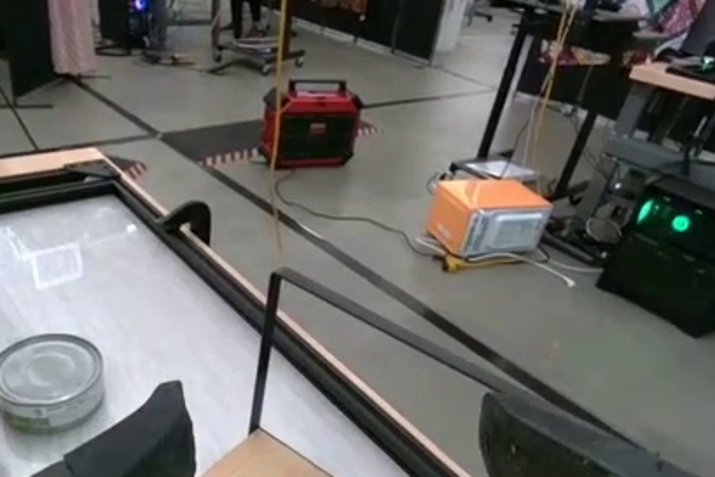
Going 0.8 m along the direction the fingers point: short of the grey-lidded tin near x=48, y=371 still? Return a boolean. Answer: false
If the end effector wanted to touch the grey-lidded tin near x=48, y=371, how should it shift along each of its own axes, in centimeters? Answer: Move 20.4 cm to the left, 14.3 cm down and 30.9 cm forward.
